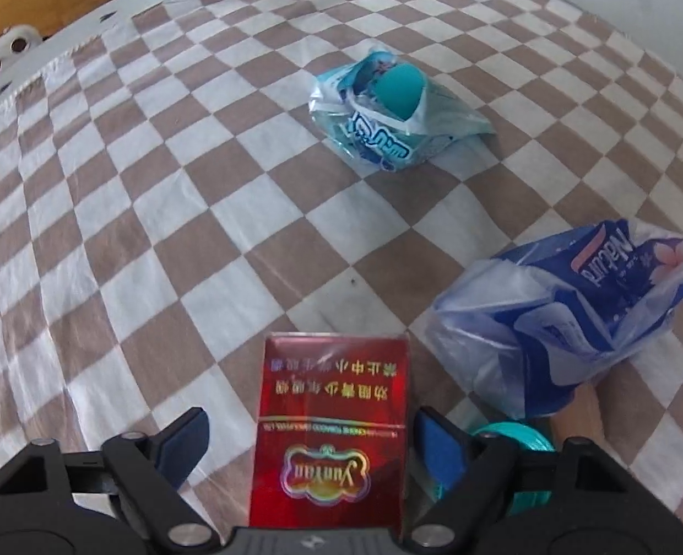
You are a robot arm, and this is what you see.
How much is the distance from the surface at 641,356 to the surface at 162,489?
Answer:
20.4 cm
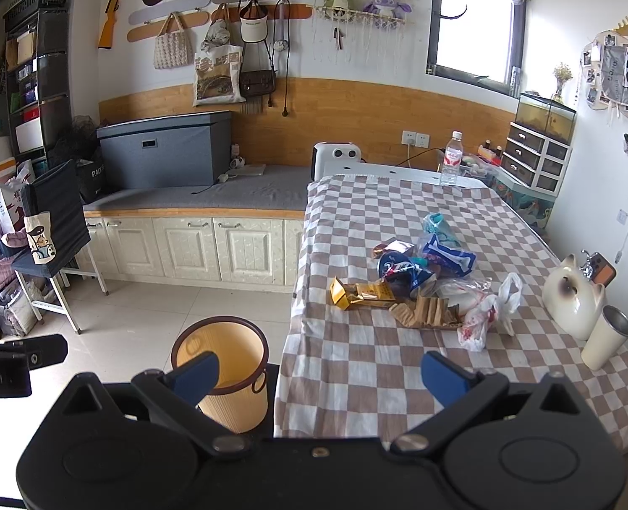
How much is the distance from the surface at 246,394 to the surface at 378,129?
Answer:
157.1 cm
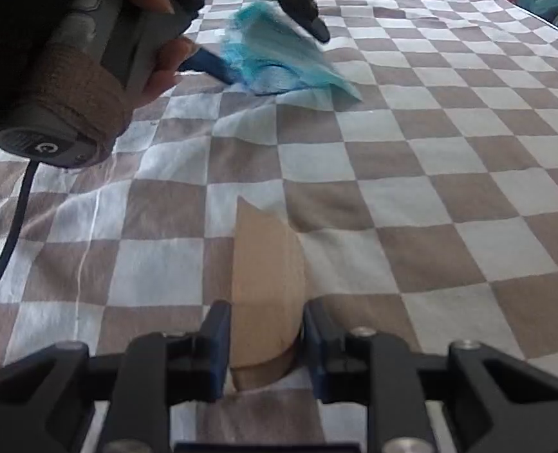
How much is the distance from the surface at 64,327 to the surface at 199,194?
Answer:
9.4 cm
